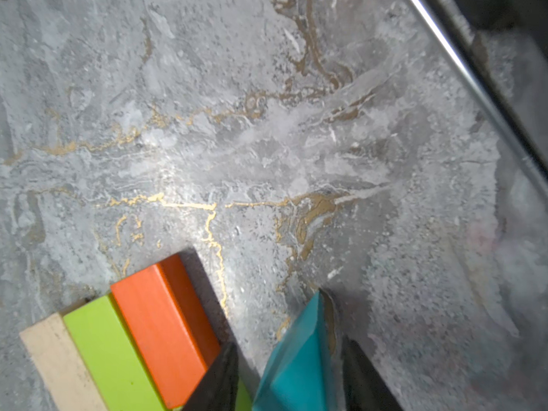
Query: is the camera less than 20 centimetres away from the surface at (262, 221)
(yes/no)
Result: Yes
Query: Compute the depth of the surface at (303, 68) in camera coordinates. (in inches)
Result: 4.1 inches
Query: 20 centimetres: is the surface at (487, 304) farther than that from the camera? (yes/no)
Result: No
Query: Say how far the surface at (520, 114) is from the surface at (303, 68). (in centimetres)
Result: 8.3 centimetres
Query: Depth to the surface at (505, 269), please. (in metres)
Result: 0.097 metres
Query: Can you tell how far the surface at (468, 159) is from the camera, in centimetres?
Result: 9.5 centimetres
